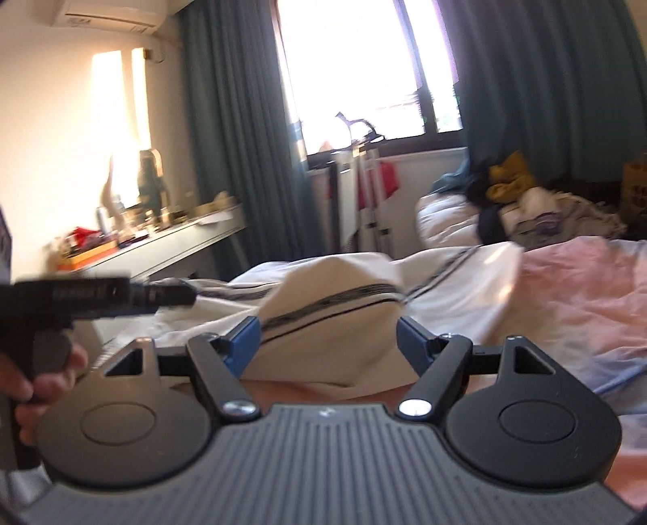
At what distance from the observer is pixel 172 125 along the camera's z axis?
6.379 ft

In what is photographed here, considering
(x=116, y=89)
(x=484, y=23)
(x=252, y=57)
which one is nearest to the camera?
(x=484, y=23)

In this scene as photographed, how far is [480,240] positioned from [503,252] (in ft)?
2.032

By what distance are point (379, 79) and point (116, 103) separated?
5.904 ft

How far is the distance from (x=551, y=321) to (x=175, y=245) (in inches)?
63.33

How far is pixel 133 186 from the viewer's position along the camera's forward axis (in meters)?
1.647

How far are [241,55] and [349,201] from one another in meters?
1.514

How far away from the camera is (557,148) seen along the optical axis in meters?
1.286

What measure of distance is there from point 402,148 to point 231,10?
1734 millimetres

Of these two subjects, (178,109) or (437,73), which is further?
(178,109)

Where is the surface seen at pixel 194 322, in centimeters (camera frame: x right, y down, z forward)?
(-27.9, 14.5, 57.0)

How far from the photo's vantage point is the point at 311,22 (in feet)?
5.813

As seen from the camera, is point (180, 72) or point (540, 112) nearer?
point (540, 112)

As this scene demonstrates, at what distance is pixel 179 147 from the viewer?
2.014 meters

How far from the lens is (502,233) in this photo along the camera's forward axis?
107.1cm

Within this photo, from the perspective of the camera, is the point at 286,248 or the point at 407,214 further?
the point at 286,248

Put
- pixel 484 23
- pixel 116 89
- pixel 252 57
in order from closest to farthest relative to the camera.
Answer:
pixel 484 23
pixel 116 89
pixel 252 57

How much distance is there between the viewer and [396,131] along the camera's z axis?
72.90 inches

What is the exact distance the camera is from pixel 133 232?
142.7 centimetres

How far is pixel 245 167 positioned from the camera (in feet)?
6.518

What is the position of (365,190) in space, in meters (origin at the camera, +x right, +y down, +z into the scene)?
(0.194, -0.334, 1.580)

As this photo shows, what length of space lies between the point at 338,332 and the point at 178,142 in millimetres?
2215

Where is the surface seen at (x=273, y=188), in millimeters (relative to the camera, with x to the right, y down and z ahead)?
(-376, -431, 1973)
